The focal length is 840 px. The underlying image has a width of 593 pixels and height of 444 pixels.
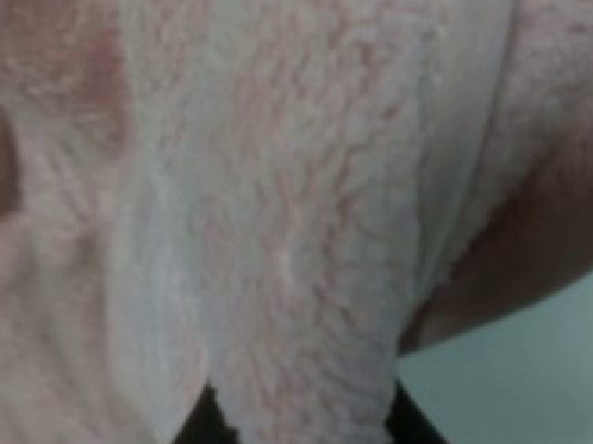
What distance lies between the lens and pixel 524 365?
1.080 ft

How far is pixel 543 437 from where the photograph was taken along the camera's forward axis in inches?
13.46

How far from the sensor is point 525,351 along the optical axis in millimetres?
327

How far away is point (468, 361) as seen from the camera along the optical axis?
1.055 ft

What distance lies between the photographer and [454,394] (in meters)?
0.32
